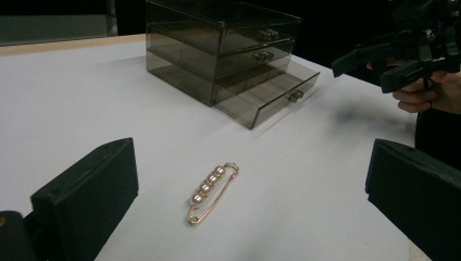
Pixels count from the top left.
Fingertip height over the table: 4 inches.
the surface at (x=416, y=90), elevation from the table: 3 inches.
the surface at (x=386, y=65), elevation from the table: 3 inches.
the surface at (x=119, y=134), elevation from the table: 0 inches.
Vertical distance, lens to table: 7 inches.
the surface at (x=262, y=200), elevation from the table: 0 inches.
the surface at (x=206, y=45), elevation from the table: 3 inches.
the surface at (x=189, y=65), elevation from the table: 2 inches.
